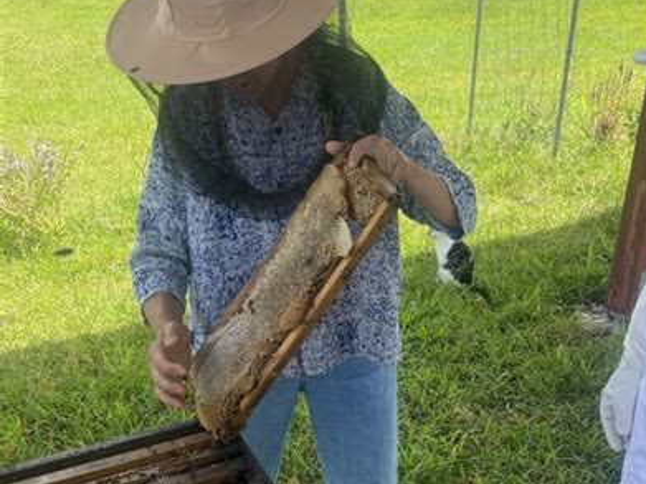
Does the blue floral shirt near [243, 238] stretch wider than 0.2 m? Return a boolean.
true
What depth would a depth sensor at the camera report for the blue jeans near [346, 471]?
roughly 2.42 m
